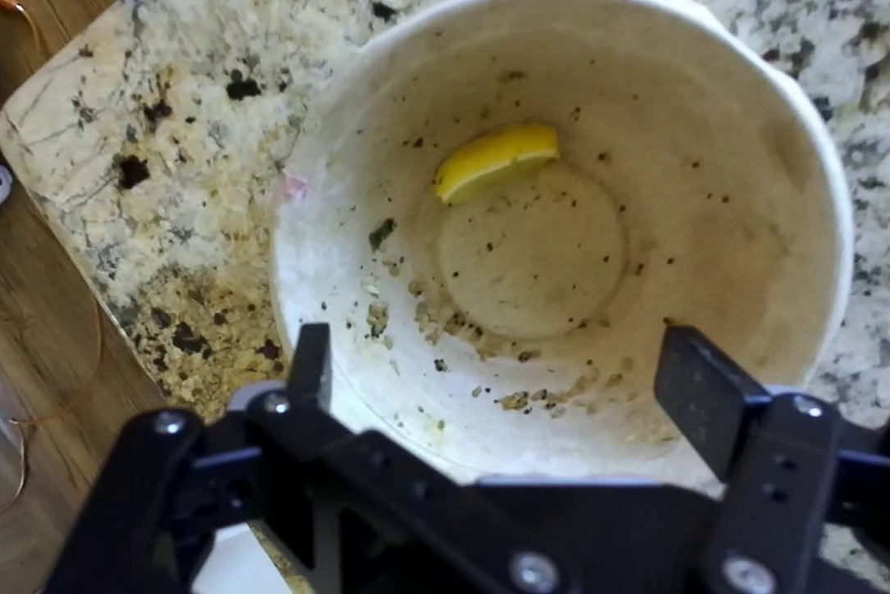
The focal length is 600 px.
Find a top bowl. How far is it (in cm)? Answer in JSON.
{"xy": [347, 272], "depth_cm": 27.3}
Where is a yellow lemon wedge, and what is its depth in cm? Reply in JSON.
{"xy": [495, 162], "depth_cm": 25.2}
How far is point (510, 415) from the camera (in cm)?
27.9
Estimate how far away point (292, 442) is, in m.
0.103
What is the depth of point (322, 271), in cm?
26.2
